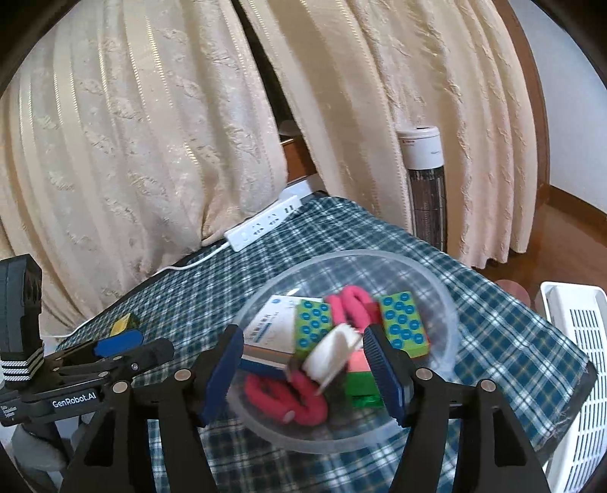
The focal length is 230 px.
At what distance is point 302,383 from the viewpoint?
181 millimetres

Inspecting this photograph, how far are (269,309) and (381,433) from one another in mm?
176

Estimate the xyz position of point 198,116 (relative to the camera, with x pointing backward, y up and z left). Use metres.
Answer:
(-0.419, 0.349, 0.249)

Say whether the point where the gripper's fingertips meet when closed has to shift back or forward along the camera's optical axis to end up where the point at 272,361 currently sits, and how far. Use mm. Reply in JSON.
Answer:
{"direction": "forward", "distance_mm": 56}

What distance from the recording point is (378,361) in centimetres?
9.0

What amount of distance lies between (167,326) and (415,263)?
1.304 feet

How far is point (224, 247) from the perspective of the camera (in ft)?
1.58

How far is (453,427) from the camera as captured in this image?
0.382 ft

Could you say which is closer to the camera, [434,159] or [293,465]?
[293,465]

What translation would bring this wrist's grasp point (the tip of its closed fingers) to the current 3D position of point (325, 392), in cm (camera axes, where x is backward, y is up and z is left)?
(-5.6, -7.5, -1.7)

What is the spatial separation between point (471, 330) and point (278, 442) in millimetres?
191

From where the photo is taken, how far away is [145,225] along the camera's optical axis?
1.462 feet

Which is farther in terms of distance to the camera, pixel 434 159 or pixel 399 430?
pixel 434 159

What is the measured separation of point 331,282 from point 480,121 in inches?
35.12

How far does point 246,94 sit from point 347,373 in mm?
475

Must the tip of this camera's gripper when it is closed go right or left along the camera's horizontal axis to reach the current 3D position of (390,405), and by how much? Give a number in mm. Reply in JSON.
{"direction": "right", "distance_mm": 30}

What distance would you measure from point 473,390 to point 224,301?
351 millimetres

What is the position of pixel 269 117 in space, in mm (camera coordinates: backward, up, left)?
(-409, 309, 73)

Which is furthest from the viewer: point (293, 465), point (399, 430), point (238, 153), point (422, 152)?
point (422, 152)

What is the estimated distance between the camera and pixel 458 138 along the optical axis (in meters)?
0.54

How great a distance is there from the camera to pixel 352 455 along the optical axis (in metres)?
0.13

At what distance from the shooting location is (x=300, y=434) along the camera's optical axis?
0.514 ft

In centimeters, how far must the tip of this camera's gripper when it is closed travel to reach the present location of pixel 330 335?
3.8

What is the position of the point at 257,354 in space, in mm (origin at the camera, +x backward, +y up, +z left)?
(-195, -78, 42)

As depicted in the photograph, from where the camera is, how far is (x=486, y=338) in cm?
15.8

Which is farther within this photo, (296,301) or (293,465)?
(296,301)

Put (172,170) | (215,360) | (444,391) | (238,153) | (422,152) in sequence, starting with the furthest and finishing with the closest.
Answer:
1. (422,152)
2. (172,170)
3. (238,153)
4. (215,360)
5. (444,391)
